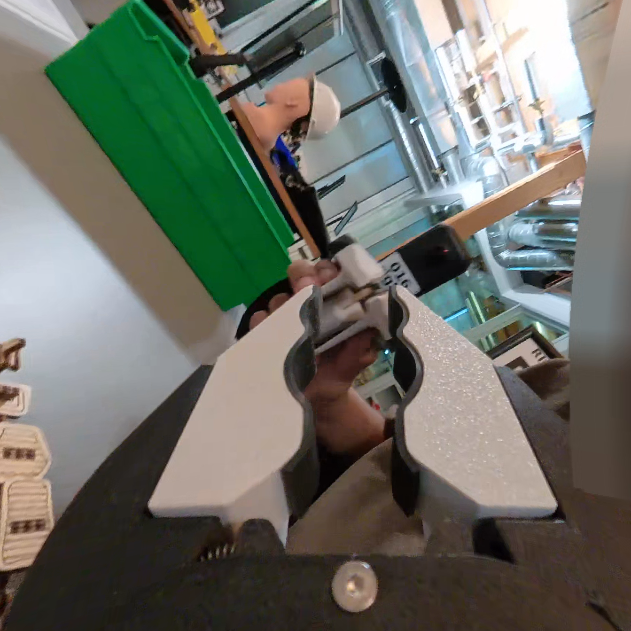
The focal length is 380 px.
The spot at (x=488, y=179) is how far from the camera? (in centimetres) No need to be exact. 376
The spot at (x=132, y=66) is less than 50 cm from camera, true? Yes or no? Yes
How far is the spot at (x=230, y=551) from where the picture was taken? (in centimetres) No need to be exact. 6
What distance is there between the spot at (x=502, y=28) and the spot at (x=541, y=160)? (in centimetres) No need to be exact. 126
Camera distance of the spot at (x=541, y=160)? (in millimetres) 3295
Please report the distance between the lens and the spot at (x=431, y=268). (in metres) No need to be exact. 0.31
